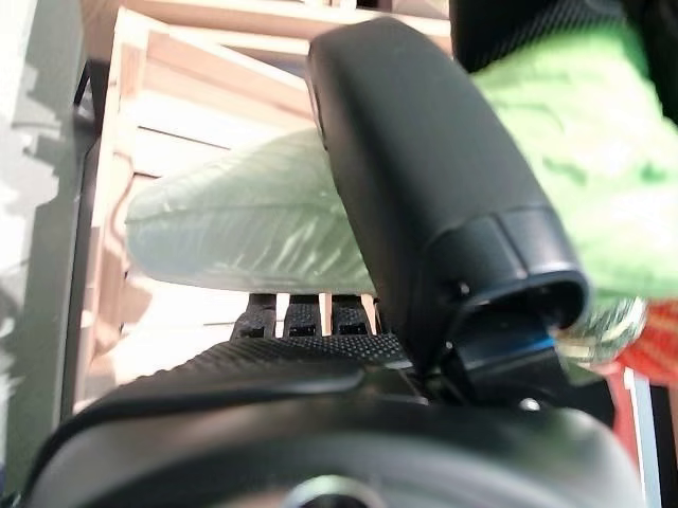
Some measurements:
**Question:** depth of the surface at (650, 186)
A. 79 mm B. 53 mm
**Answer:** A

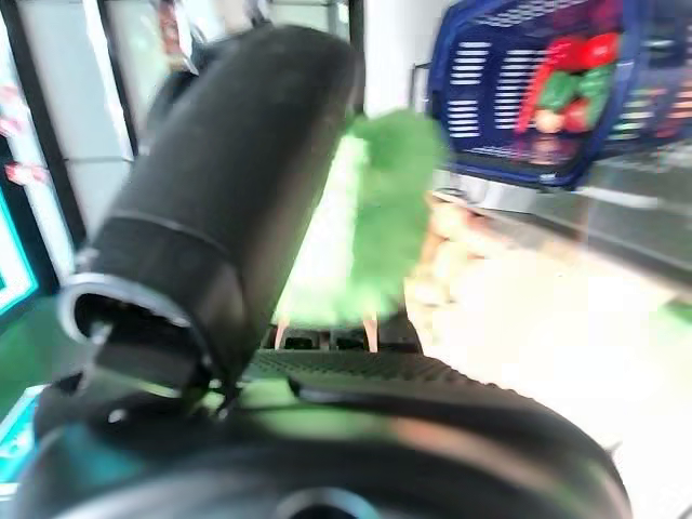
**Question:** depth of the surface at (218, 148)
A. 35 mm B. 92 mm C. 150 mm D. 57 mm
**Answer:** D

